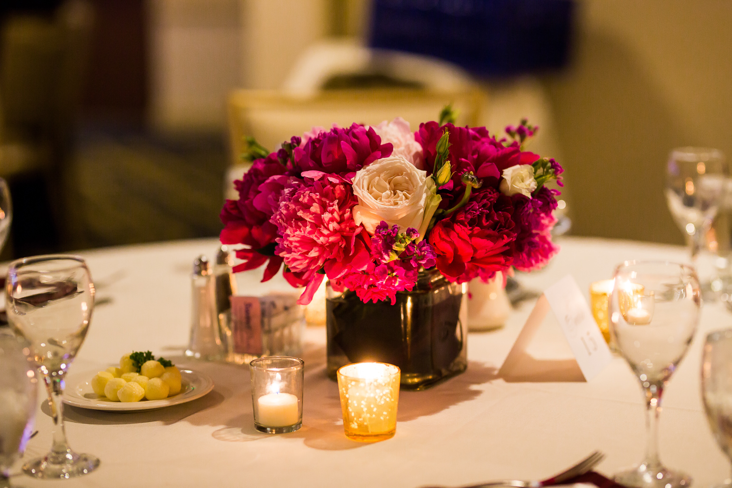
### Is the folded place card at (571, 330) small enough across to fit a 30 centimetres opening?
Yes

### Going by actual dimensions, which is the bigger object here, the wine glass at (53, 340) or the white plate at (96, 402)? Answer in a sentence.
The wine glass comes out bigger.

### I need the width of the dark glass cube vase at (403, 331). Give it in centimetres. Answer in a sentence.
That'd be about 14 centimetres.

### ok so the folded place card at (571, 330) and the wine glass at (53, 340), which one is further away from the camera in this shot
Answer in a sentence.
The folded place card is the more distant one.

